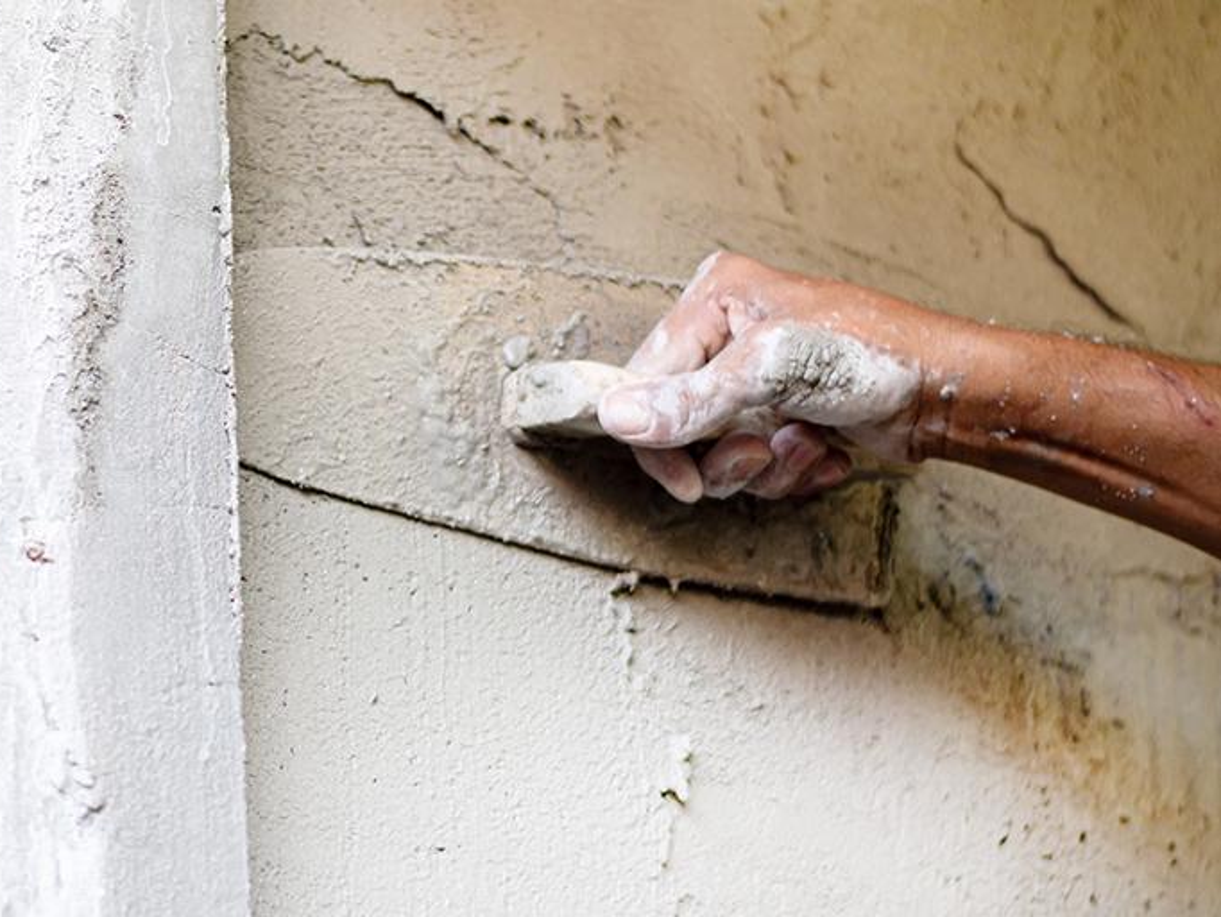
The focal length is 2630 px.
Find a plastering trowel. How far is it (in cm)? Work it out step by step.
Pixel: (448, 448)
Edges: (239, 308), (883, 577)
Apparent size = √((883 - 239)² + (577 - 308)²) = 698 px
Actual size ≈ 26.0 cm
Depth = focal length · actual size / apparent size = 2630 · 26.0 / 698 = 98.0 cm
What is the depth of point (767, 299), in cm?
95.4
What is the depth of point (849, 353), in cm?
93.5
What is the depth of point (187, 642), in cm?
85.7
